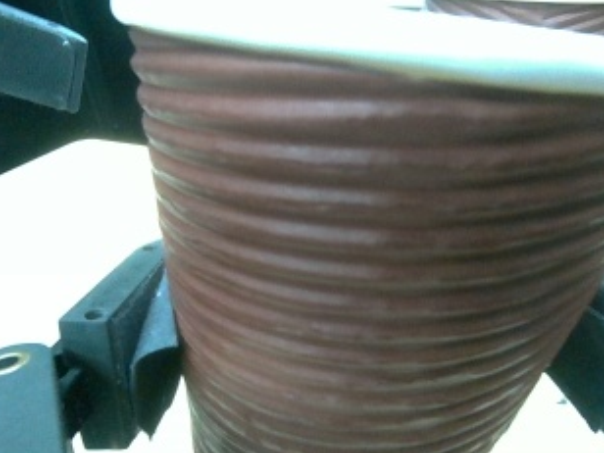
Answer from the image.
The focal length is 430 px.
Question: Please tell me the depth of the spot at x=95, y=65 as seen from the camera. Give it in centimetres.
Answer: 128.3 cm

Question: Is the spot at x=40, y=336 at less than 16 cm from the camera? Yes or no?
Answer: No

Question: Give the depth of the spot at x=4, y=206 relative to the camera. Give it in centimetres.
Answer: 45.1 cm

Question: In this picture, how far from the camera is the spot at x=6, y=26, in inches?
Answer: 4.9 in

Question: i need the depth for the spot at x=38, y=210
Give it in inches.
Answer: 17.3 in

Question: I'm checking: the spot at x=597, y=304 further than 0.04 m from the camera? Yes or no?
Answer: Yes

